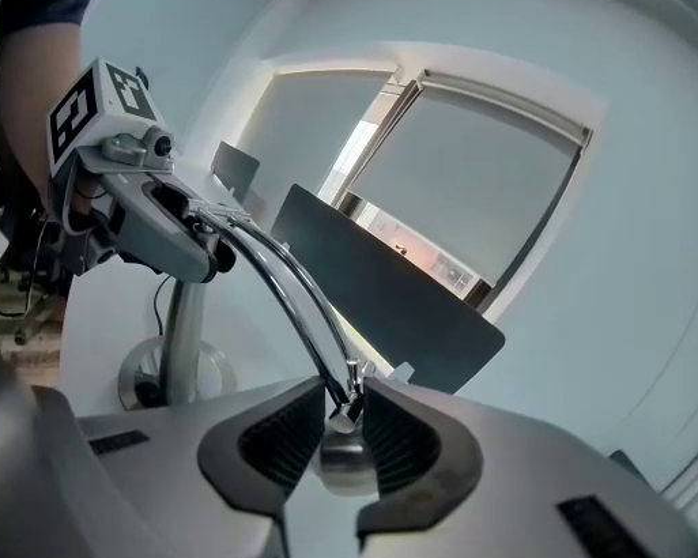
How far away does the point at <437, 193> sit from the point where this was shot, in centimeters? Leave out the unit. 69.2
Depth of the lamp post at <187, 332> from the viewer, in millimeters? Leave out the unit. 151
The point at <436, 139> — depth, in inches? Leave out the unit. 26.8
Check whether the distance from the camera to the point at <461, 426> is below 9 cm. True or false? True.
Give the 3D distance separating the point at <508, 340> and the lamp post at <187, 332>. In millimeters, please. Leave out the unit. 576
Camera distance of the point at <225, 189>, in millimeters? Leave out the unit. 1075
